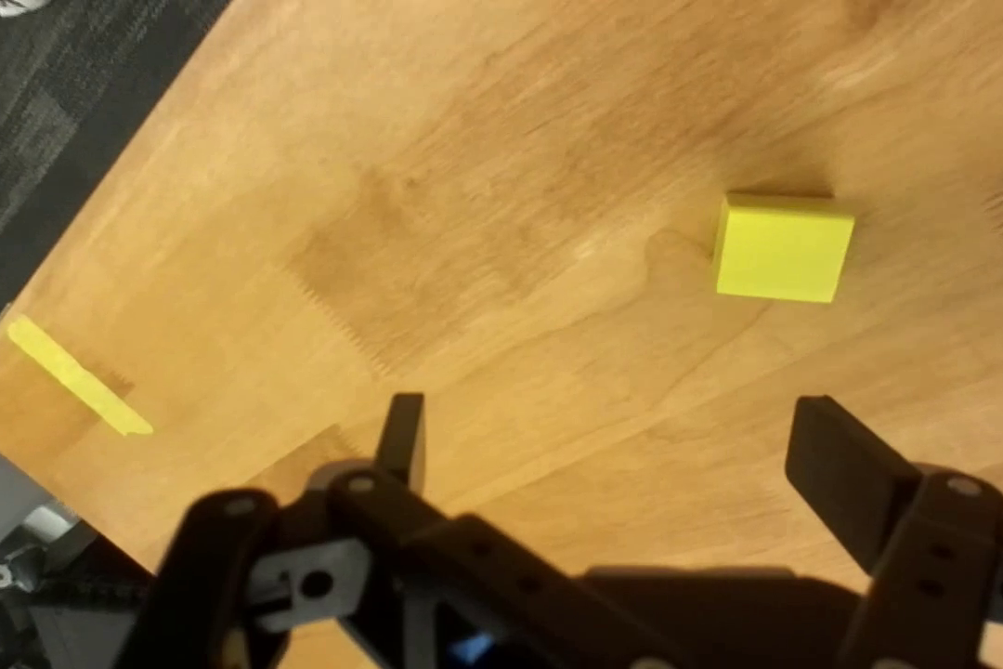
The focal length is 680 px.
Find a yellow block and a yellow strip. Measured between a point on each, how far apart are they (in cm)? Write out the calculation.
Yellow block: at (784, 253), depth ≈ 20.3 cm
Yellow strip: at (80, 376), depth ≈ 37.0 cm
Gap across the image ≈ 31.1 cm
Depth gap = 37.0 - 20.3 = 16.7 cm
Distance = √(gap across the image² + depth gap²) = √(31.1² + 16.7²) = 35.3 cm
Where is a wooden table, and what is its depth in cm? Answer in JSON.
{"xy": [475, 326], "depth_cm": 28.3}
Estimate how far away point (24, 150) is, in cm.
128.3
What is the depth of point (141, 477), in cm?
40.6
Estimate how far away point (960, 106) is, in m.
0.196
